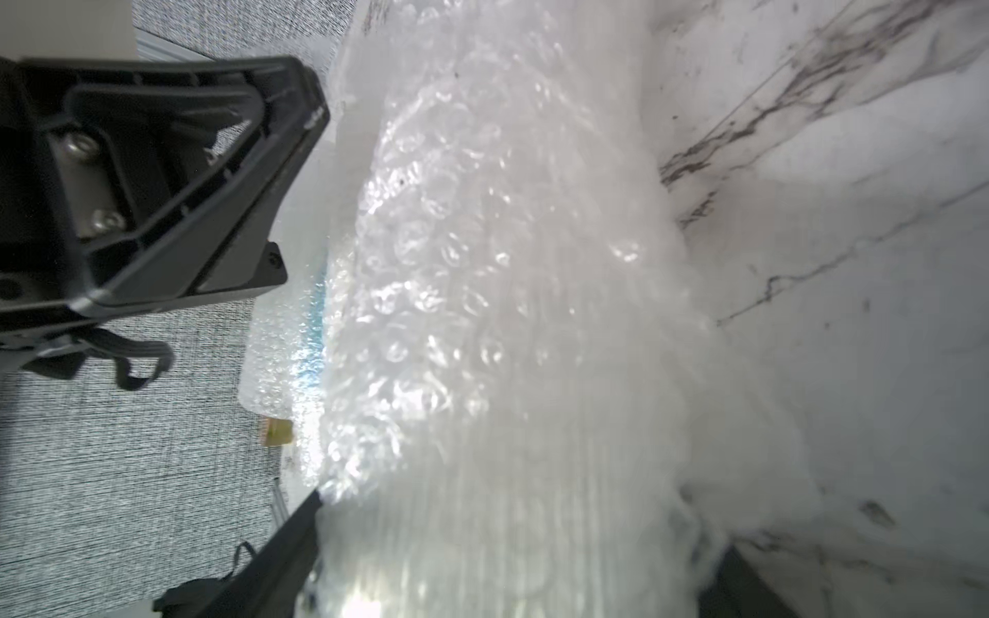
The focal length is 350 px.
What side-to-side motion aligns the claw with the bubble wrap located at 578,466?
Should be 19 mm to the right.
